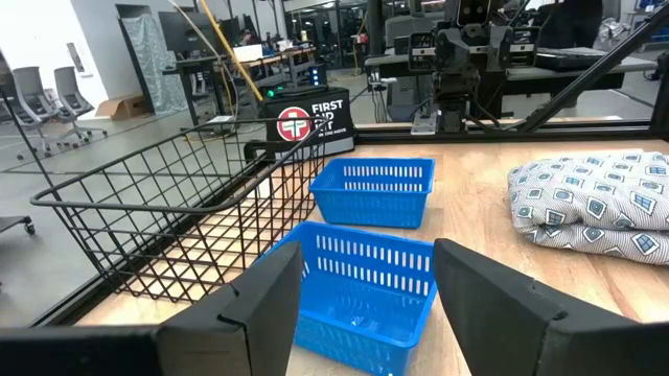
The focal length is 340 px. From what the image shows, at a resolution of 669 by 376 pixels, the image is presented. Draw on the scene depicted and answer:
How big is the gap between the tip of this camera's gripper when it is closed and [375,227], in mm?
323

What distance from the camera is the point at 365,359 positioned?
9.12 inches

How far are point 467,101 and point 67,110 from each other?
4.111m

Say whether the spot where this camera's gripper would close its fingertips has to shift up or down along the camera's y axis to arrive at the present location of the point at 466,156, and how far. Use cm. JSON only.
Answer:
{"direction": "up", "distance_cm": 8.4}

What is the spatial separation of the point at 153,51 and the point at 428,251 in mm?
4485

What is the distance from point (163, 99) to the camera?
4.037 m

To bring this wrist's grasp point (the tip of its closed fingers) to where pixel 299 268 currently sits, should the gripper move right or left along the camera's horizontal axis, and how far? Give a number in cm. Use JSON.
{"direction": "left", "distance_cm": 2.1}

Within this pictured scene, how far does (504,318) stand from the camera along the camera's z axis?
0.069 m

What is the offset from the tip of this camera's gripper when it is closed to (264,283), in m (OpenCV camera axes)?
(-0.026, 0.001, -0.036)

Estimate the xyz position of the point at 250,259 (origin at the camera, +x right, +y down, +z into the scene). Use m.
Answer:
(-0.102, 0.080, 0.396)

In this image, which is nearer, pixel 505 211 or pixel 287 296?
pixel 287 296

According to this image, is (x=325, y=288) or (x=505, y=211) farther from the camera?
(x=505, y=211)

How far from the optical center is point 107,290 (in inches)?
14.32

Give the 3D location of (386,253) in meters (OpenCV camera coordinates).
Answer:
(0.045, 0.056, 0.309)

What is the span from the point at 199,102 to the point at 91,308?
150.74 inches

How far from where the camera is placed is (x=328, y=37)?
12.915 ft

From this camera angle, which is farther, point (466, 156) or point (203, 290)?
point (466, 156)

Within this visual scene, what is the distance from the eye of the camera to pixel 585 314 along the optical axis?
0.193 feet

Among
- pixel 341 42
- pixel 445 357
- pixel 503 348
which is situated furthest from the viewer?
pixel 341 42

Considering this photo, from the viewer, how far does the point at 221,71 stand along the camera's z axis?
353.9 cm

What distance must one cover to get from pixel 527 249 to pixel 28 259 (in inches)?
96.69

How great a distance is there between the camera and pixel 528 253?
13.90 inches

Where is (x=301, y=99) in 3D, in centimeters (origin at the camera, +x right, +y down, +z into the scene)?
(-6.7, -17.3, 63.8)

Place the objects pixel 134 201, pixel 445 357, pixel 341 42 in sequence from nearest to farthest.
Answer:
pixel 445 357 < pixel 134 201 < pixel 341 42

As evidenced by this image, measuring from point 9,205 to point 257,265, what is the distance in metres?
3.404

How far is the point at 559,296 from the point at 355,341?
0.178m

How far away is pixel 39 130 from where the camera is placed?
3.239m
